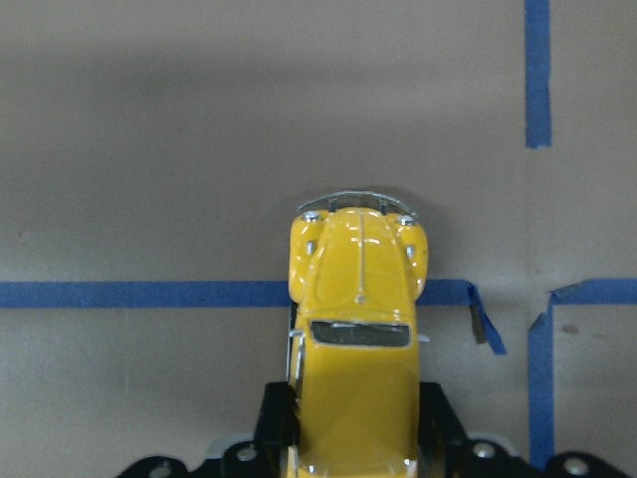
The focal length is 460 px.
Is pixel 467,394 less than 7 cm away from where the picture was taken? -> No.
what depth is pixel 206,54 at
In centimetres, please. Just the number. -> 18.1
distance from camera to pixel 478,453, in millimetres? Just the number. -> 111
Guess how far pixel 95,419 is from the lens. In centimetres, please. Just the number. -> 17.8
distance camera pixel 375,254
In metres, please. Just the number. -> 0.150
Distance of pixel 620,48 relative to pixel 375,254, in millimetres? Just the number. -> 136
